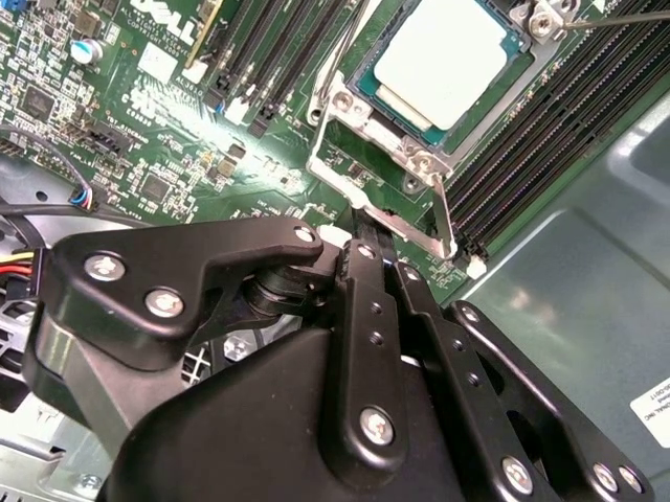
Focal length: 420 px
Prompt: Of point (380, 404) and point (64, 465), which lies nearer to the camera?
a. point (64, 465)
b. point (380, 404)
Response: b

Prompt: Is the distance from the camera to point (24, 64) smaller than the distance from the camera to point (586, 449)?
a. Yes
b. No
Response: b

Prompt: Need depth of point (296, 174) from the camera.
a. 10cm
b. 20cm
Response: b

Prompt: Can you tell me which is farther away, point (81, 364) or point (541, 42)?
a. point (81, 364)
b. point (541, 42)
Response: b

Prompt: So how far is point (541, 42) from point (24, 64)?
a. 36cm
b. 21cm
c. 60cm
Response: b

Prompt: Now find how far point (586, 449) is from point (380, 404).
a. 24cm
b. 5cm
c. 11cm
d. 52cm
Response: b

